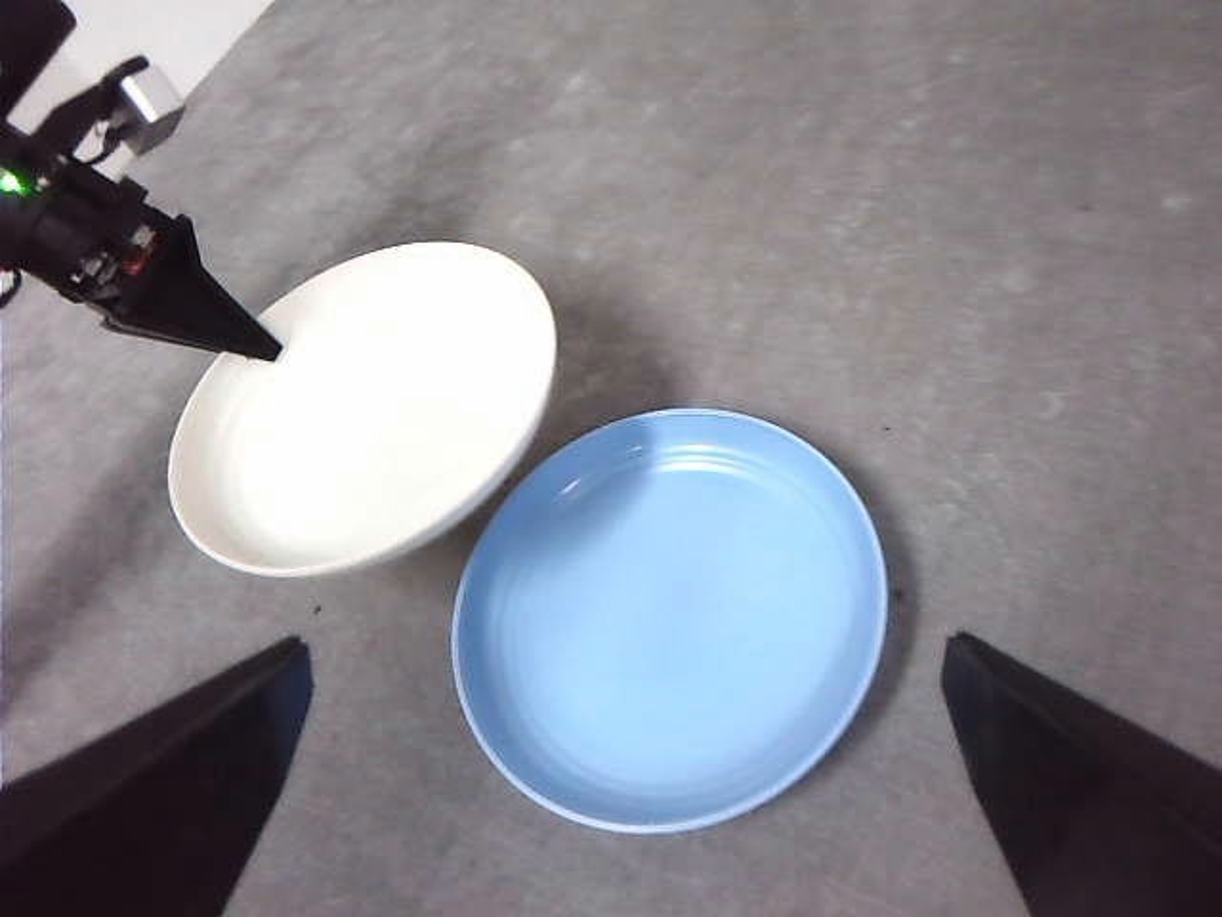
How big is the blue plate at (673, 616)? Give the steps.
True size ≈ 19.4 cm
Edges: (543, 804), (799, 438)
Size in pixels = √((799 − 543)² + (804 − 438)²) = 447 px
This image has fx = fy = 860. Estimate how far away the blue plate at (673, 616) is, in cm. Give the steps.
Depth = focal length × true size / size in pixels = 860 × 19.4 / 447 = 37.3 cm
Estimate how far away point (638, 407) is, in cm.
47.2
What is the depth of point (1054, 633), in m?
0.350
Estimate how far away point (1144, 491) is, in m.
0.368
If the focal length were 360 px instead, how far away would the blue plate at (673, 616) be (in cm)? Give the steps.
Depth = focal length × true size / size in pixels = 360 × 19.4 / 447 = 15.6 cm
